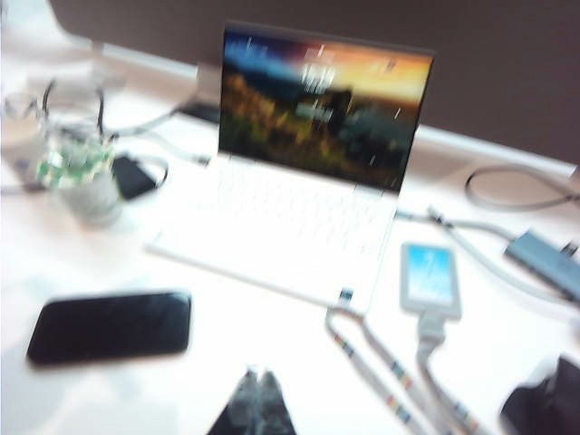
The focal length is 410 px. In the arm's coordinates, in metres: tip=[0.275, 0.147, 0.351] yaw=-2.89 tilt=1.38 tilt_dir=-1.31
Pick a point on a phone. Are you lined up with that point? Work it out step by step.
Phone: pixel (110, 324)
Spot straight below the gripper: below the picture
Offset right in the picture ≈ -0.209 m
Offset up in the picture ≈ 0.203 m
Picture right, in the arm's axes = (cos(yaw), sin(yaw)) = (cos(-2.89), sin(-2.89)) = (-0.969, -0.249)
Picture up, in the arm's axes = (-sin(yaw), cos(yaw)) = (0.249, -0.969)
Move = offset right · picture right + offset up · picture up = -0.209 · (-0.969, -0.249) + 0.203 · (0.249, -0.969) = (0.253, -0.145) m
Target = tip + move = (0.275, 0.147) + (0.253, -0.145) = (0.528, 0.002) m
Length of the move = √(0.253² + (-0.145)²) = 0.292 m
Lined up (within 0.02 m)? 0.292 ≥ 0.02, so no
